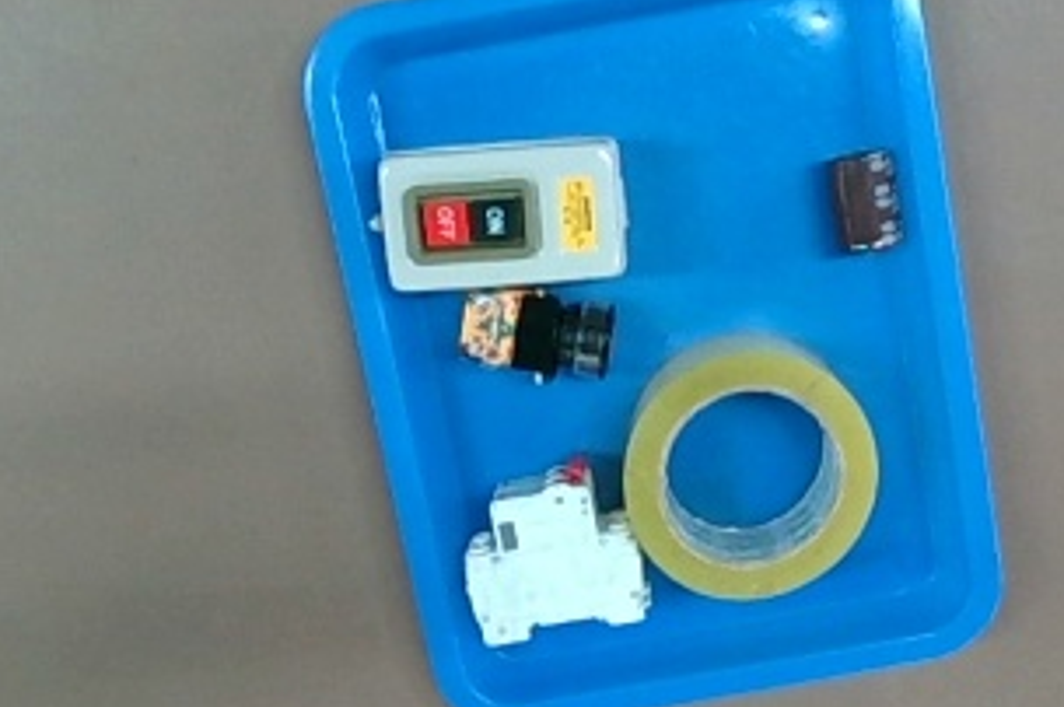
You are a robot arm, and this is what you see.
The real width of the tape seen at (743,565) is roughly 4 inches.
As far as I can tell, the tape seen at (743,565) is 24 inches from the camera.
The blue tray seen at (743,61) lies at roughly 24 inches from the camera.
